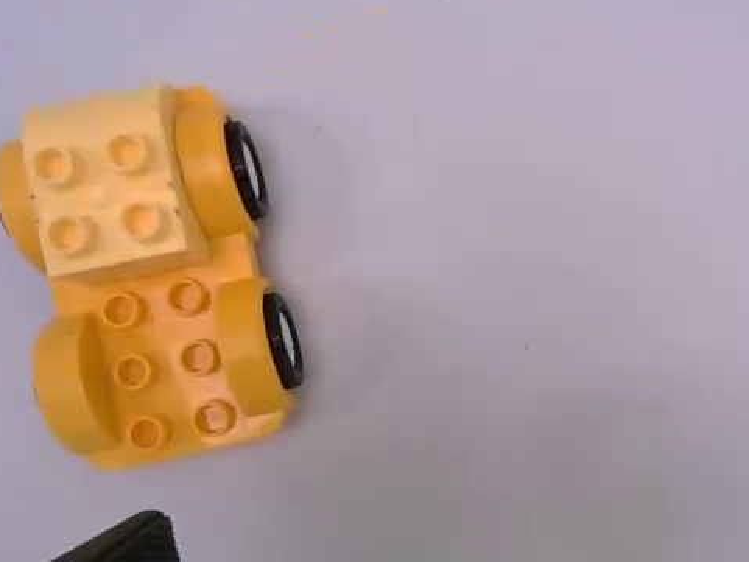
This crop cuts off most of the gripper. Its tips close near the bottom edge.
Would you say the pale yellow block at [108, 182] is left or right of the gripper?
left
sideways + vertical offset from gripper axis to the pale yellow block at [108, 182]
83 millimeters left; 40 millimeters up
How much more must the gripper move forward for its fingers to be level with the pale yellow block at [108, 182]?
68 millimeters
